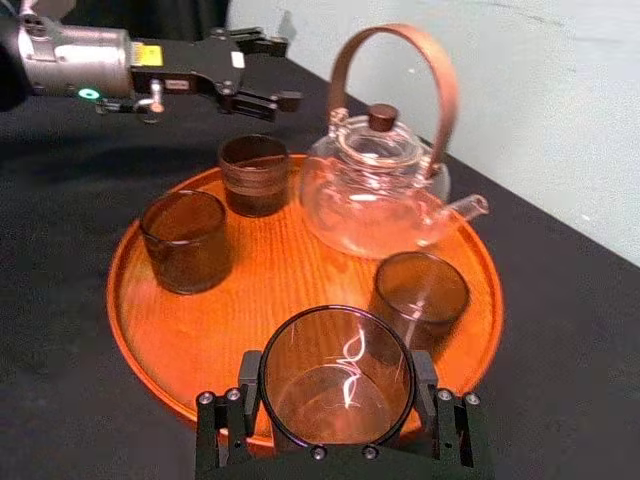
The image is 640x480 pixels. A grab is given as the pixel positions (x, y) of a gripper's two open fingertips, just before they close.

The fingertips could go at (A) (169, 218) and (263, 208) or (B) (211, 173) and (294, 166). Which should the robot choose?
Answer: B

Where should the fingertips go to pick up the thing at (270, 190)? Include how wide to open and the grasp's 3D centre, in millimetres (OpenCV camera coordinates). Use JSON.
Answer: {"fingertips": [[211, 178], [299, 175]], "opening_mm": 90, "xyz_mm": [-69, -71, 408]}

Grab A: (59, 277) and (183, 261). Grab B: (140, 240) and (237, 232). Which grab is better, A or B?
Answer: B

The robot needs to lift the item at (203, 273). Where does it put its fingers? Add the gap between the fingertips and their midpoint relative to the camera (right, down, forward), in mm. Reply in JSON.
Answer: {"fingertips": [[133, 253], [241, 232]], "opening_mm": 87, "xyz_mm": [-110, -3, 325]}

